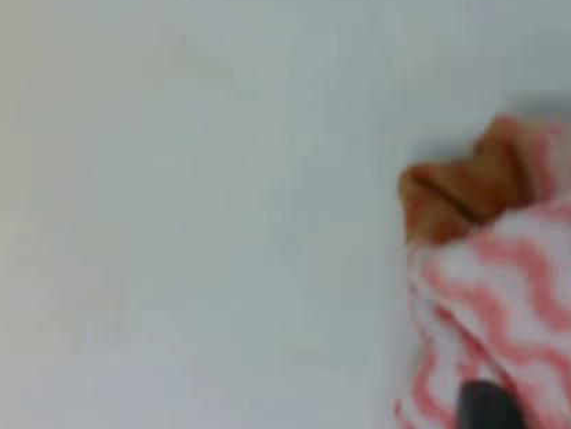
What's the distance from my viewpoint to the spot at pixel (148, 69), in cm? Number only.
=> 25.8
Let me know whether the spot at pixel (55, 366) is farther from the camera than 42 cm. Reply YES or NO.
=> NO.
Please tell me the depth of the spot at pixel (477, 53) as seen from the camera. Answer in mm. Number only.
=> 244
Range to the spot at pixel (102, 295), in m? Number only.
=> 0.251
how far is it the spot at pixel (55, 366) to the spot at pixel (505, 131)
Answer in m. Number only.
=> 0.147
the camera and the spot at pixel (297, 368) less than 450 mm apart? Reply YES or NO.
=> YES.
